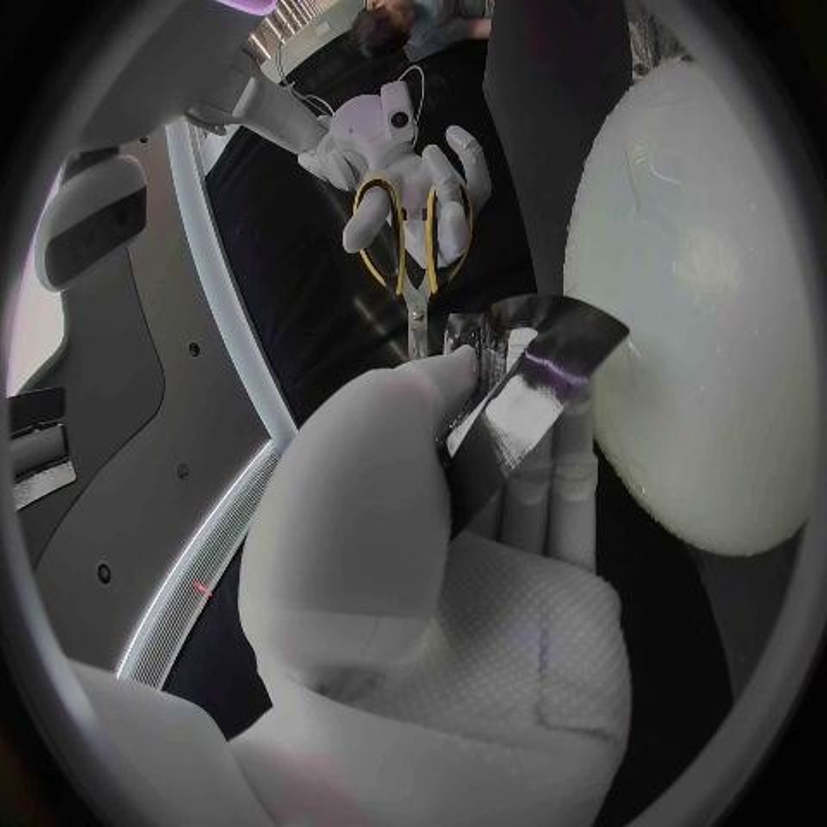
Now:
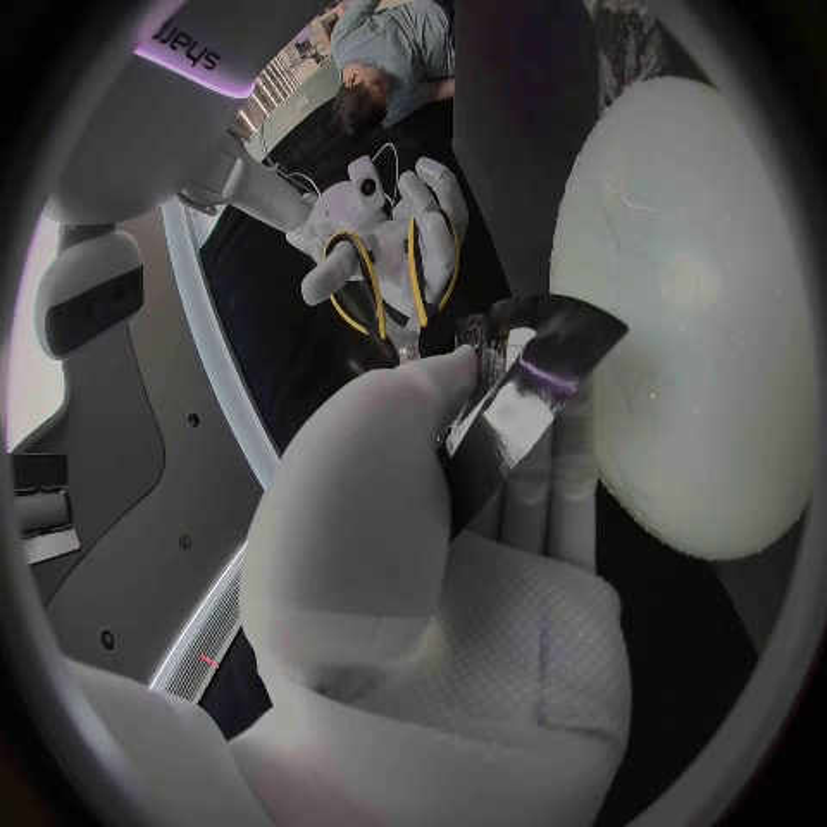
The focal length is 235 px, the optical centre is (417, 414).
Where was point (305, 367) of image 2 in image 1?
[310, 300]
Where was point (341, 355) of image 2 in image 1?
[348, 293]
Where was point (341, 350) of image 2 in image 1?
[348, 287]
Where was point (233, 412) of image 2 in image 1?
[234, 342]
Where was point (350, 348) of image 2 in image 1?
[357, 286]
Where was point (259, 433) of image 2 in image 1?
[260, 365]
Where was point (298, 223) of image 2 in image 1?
[312, 144]
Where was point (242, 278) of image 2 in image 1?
[248, 206]
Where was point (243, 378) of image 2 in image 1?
[246, 308]
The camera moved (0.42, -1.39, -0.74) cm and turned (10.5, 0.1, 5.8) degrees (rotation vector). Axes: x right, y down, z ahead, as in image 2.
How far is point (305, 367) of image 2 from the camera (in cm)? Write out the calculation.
Match in image 1: (310, 300)
Lens distortion: too large to triangulate
Depth by eye ≈ 139.4 cm
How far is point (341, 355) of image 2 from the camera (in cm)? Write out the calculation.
Match in image 1: (348, 293)
Lens distortion: too large to triangulate
Depth by eye ≈ 134.7 cm
